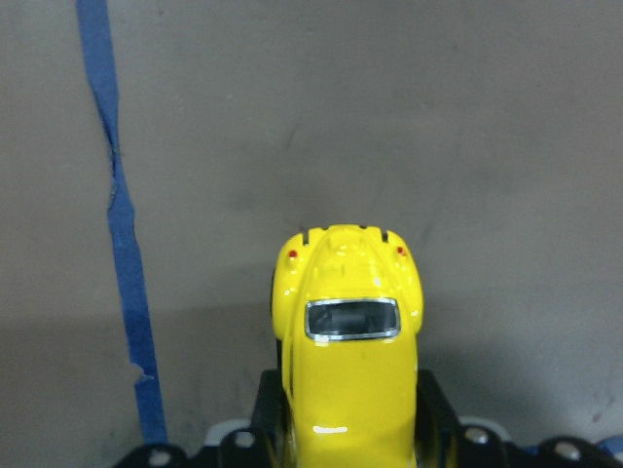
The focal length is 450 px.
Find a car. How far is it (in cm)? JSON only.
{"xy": [348, 331], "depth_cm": 13.0}
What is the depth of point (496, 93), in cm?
16.8
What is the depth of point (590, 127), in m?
0.17
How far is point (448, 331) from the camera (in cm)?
18.9
